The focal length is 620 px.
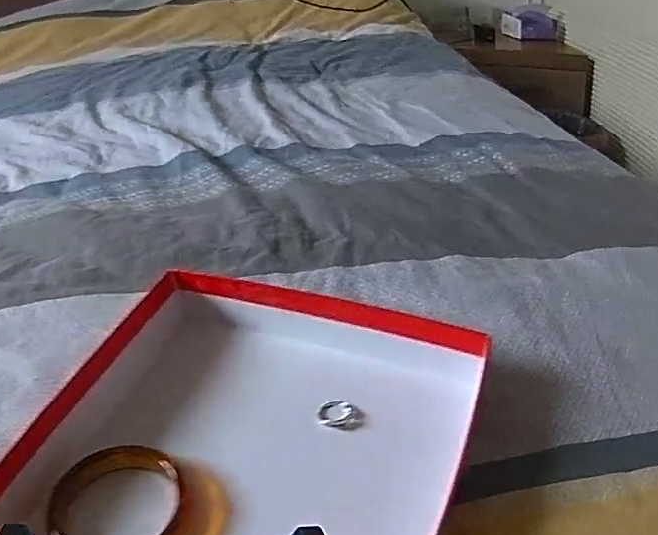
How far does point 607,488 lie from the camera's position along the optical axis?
284 mm

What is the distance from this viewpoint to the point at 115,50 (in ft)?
4.131

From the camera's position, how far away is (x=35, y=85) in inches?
42.35

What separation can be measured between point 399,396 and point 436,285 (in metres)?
0.108

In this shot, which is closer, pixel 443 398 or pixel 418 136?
pixel 443 398

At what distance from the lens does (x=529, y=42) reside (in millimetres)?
1692

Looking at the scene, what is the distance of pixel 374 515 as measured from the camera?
0.282 metres

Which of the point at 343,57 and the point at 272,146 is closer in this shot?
the point at 272,146

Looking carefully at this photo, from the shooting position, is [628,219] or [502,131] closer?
[628,219]

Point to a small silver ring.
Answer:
(340, 413)

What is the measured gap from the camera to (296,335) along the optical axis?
14.87 inches

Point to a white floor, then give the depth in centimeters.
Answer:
[363,500], 28.9 centimeters

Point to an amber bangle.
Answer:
(168, 512)

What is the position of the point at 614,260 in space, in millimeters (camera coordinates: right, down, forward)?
(234, -15, 462)

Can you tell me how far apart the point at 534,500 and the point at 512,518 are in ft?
0.056

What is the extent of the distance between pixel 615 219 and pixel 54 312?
48.4cm

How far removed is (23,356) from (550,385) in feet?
1.124

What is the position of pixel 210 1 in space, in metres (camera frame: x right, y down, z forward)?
(-0.244, -0.653, 1.381)

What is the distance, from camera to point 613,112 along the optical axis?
5.159ft

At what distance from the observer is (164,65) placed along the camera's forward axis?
1.096 meters
